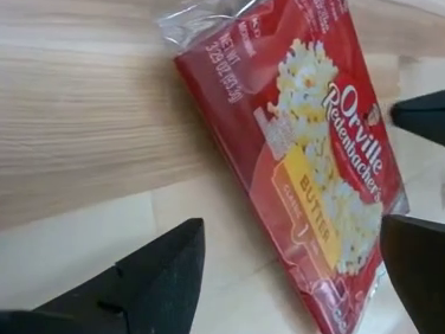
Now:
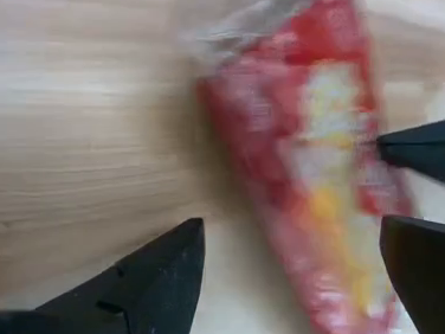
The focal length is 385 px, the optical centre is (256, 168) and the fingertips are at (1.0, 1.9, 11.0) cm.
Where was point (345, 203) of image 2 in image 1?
[324, 169]
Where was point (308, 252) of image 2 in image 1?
[285, 210]
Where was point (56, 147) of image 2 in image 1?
[34, 101]
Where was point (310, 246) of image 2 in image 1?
[288, 205]
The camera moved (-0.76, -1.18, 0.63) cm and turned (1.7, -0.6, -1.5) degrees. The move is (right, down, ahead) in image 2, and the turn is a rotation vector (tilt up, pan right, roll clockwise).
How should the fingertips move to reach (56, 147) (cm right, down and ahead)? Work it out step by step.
Same point in image 1: (34, 101)
Lens distortion: small
Corrected for the turn = (34, 101) rotated by (-1.7, 0.6, 1.5) degrees = (42, 107)
Disparity in y = 107 - 147 = -40 px
Pixels from centre = 107 - 168 = -61 px
Depth = (focal length × move down - pixels from centre × move ahead) / disparity = (385 × (-1.18) - (-61) × 0.63) / (-40) = (-454.3 - (-38.43)) / (-40) = -415.87 / (-40) = 10.4 cm
Right of the camera = (x - centre x) × depth / focal length = (56 - 256) × 10.4 / 385 = -5.4 cm
Down from the camera = (y - centre y) × depth / focal length = (147 - 168) × 10.4 / 385 = -0.6 cm
From the fingertips = (right, down, depth) - fingertips = (-5.4, -0.6, 10.4) - (1.0, 1.9, 11.0) = (-6.4, -2.5, -0.6) cm
Is that point where the fingertips would close? no
